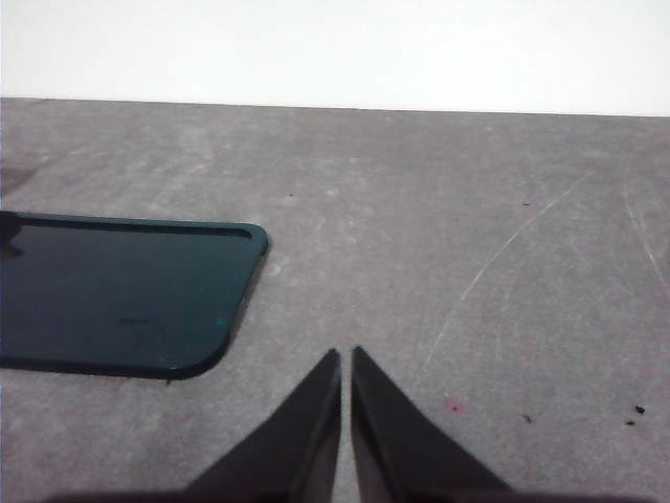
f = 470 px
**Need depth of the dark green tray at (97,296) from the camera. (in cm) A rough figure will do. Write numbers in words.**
Thirty-three centimetres

